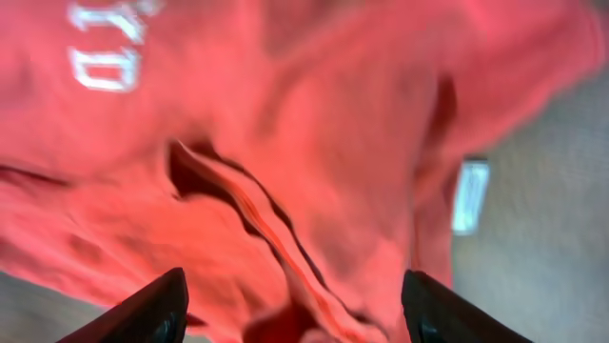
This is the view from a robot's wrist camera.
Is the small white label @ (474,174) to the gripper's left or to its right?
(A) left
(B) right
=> B
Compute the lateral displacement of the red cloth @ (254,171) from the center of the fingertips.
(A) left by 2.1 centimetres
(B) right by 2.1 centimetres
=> A
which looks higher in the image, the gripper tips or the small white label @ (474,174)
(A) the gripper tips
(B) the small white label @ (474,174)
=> B
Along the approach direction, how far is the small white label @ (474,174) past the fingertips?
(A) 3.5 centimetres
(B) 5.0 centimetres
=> B
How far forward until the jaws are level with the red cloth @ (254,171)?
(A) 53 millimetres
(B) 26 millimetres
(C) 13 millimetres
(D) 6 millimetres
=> A
